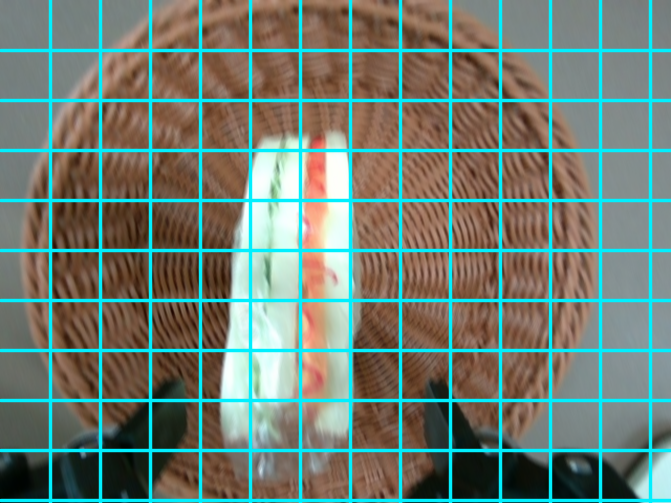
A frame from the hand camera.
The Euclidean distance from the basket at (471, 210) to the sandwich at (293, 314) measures 146 millimeters.
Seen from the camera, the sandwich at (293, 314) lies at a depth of 155 millimeters.
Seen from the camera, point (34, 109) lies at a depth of 230 millimeters.
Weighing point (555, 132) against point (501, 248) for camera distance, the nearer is point (555, 132).
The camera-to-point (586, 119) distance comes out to 263 millimeters.
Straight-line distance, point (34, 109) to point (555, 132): 284 millimeters.
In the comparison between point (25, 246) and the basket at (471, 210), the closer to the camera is point (25, 246).
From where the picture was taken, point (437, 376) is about 270 millimeters away.
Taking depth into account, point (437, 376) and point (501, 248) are 93 millimeters apart.
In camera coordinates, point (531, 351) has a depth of 236 millimeters.
